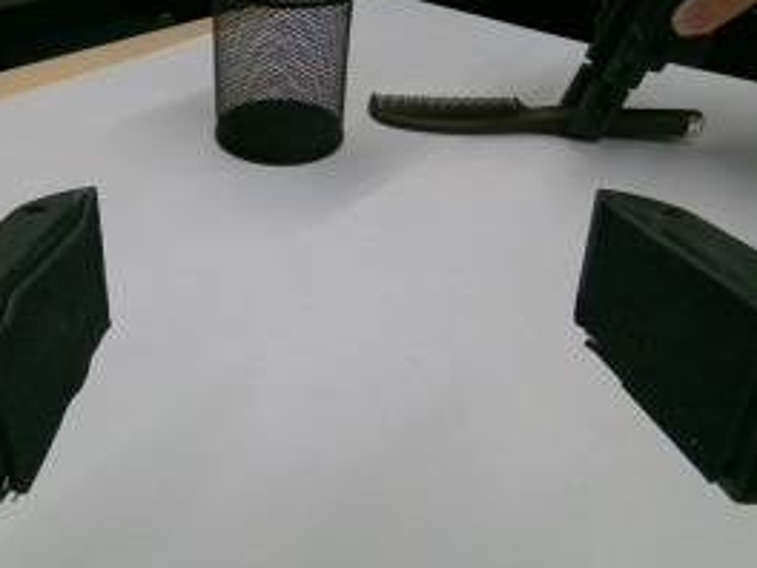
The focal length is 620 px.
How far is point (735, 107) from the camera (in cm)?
47.8
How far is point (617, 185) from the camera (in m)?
0.373
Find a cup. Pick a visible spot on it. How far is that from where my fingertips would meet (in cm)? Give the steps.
Where the fingertips would meet: pixel (355, 234), depth ≈ 11.2 cm
Cup: pixel (282, 98), depth ≈ 35.4 cm
Ahead = object depth - fingertip depth = 35.4 - 11.2 = 24.2 cm
Right of the fingertips ≈ -2.0 cm
Down from the fingertips ≈ -7.3 cm
Distance = √(ahead² + right² + down²) = √(24.2² + (-2.0)² + (-7.3)²) = 25.4 cm
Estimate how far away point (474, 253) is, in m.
0.314
